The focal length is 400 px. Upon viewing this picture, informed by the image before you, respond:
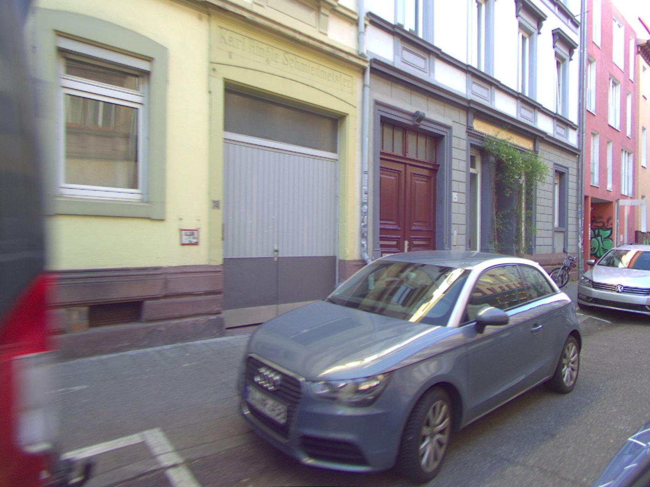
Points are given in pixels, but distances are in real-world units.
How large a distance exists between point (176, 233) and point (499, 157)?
985cm

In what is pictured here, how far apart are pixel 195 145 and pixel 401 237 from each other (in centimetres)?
475

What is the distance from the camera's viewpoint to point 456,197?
9.55 m

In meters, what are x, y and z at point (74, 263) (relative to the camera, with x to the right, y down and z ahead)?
(-2.83, 0.22, 4.51)

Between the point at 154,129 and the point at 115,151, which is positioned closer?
the point at 154,129

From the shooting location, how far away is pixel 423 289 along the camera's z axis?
4673 millimetres

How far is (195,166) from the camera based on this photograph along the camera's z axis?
541 cm

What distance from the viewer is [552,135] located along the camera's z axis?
502 inches

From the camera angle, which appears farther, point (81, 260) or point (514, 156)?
point (514, 156)

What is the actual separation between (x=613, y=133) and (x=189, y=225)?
1916 centimetres

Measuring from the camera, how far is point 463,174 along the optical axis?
31.9 feet

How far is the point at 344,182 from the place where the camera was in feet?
23.9

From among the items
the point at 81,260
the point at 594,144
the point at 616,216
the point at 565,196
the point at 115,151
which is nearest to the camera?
the point at 81,260

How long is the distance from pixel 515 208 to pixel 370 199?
6073mm

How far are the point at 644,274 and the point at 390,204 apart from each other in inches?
205

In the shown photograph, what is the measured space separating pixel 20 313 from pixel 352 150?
210 inches

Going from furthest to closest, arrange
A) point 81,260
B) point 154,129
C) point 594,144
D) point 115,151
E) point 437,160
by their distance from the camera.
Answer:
point 594,144, point 437,160, point 115,151, point 154,129, point 81,260

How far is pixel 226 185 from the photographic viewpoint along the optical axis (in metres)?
5.89

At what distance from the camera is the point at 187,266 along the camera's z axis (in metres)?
5.29

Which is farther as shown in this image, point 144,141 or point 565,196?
point 565,196

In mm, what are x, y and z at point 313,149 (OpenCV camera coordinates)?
(-210, -1553, 6932)

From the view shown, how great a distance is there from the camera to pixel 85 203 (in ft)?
14.9

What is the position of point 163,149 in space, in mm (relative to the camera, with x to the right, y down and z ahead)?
(-2056, -1150, 5067)
